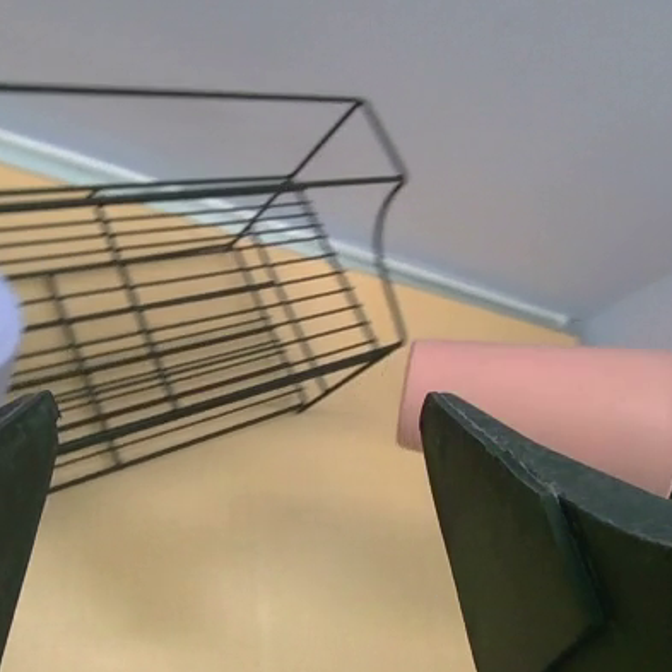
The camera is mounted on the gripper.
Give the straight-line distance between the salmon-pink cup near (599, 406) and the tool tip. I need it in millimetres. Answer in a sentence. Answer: The distance from the fingertips to the salmon-pink cup near (599, 406) is 254 mm.
